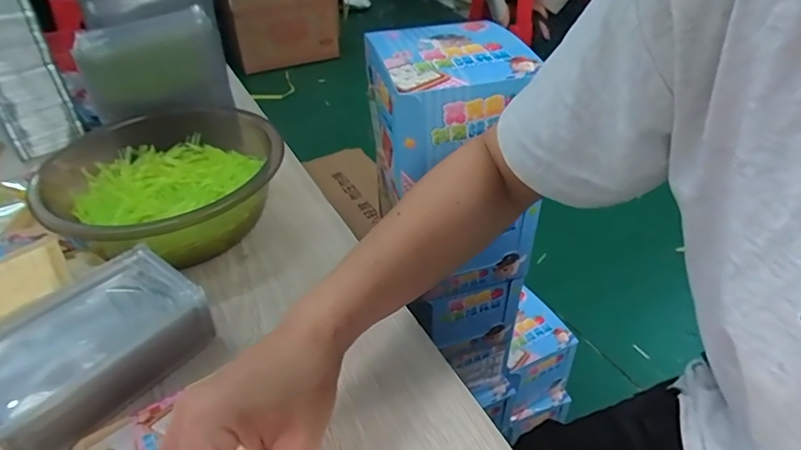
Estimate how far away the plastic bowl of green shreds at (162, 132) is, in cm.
49.3
